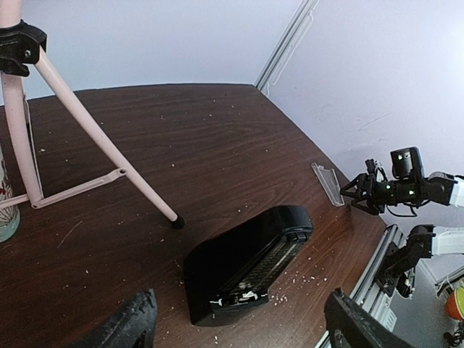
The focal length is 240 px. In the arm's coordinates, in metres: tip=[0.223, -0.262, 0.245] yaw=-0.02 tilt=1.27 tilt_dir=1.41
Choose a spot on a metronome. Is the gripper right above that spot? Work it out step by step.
Metronome: pixel (230, 270)
Spot straight below the gripper: below the image
Offset right in the image ~ 0.042 m
Offset up in the image ~ 0.077 m
Image right, in the arm's axes = (cos(yaw), sin(yaw)) = (cos(-0.02), sin(-0.02)) = (1.000, -0.020)
Image up, in the arm's axes = (-sin(yaw), cos(yaw)) = (0.020, 1.000)
Move = offset right * image right + offset up * image up = 0.042 * (1.000, -0.020) + 0.077 * (0.020, 1.000) = (0.044, 0.076) m
New position = tip + move = (0.223, -0.262) + (0.044, 0.076) = (0.267, -0.186) m
Distance to move = sqrt(0.044**2 + 0.076**2) = 0.088 m
Lined up (within 0.02 m)? 0.088 >= 0.02, so no
